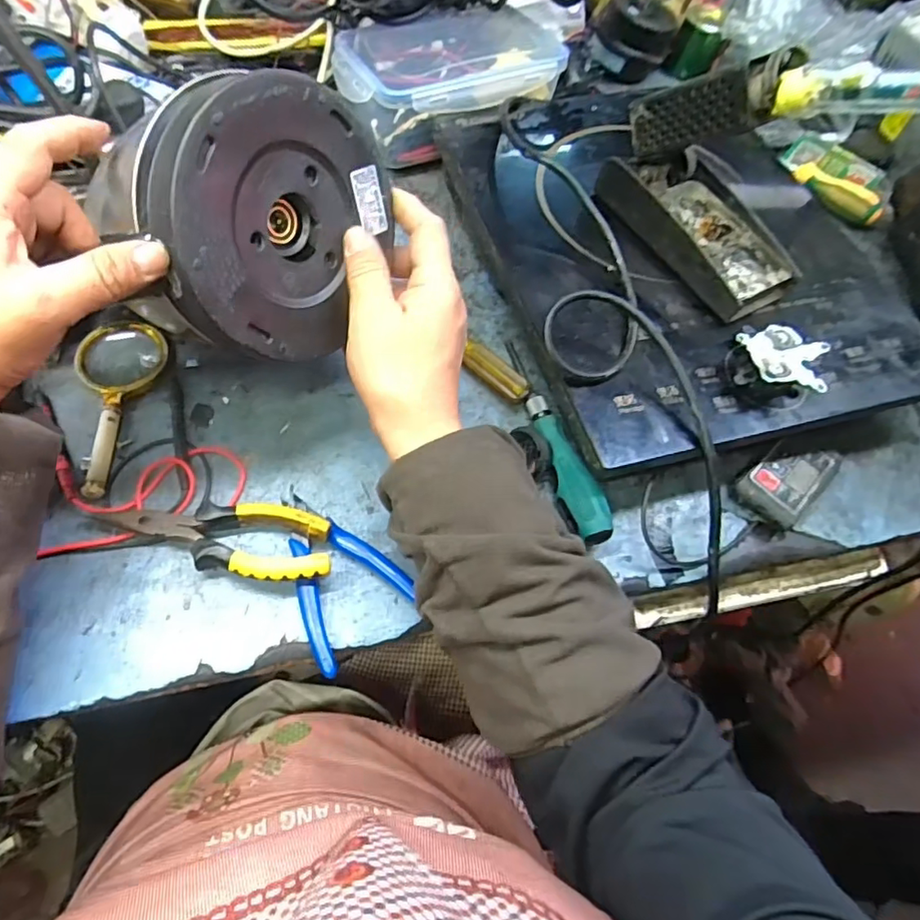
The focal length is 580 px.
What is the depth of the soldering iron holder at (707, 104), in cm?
40.7
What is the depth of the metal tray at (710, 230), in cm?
45.9
